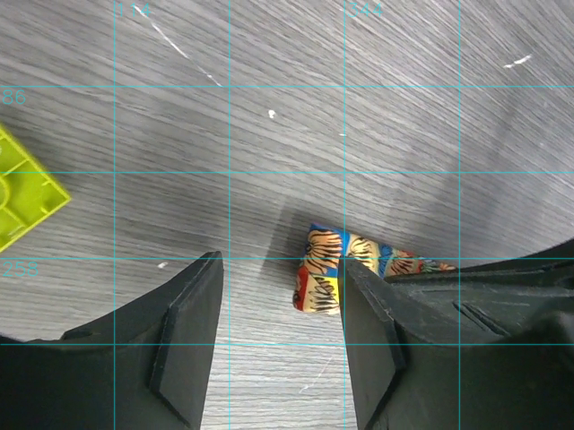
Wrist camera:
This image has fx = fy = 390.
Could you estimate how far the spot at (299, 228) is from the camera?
175 mm
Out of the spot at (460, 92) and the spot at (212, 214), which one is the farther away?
The spot at (460, 92)
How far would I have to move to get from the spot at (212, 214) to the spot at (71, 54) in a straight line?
71 mm
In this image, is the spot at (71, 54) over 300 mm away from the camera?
No
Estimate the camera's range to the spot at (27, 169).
110 mm
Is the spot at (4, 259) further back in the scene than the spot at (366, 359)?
Yes
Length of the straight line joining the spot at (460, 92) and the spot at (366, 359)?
165 mm
